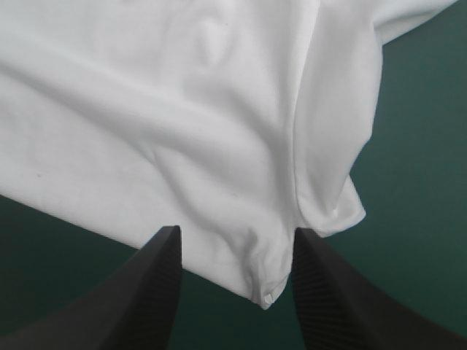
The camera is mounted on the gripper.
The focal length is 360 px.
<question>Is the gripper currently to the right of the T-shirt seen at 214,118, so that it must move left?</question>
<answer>Yes.</answer>
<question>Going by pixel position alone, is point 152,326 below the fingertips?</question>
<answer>Yes.</answer>
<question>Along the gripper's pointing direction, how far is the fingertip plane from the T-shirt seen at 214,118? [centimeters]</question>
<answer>~12.9 centimeters.</answer>
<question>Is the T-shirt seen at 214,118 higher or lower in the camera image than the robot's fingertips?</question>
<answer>Higher.</answer>
